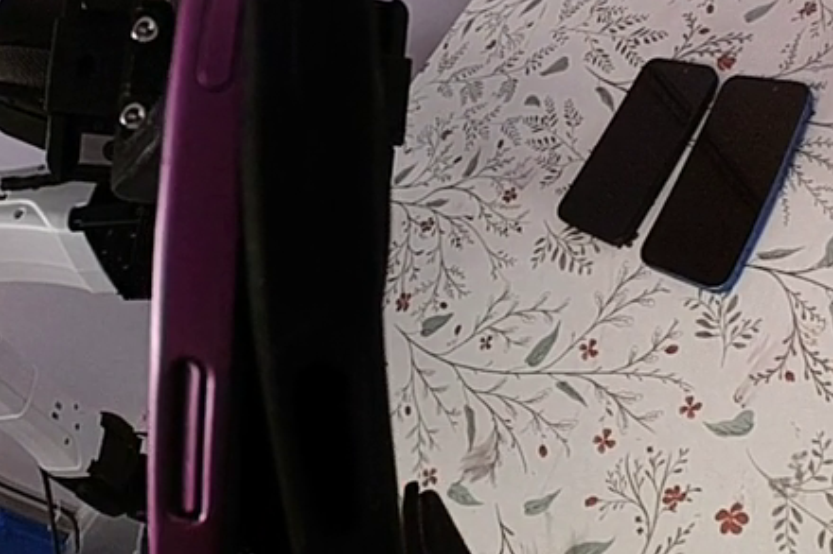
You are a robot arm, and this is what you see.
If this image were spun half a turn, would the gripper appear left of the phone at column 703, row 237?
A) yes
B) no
B) no
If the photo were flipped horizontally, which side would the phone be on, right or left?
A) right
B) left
B) left
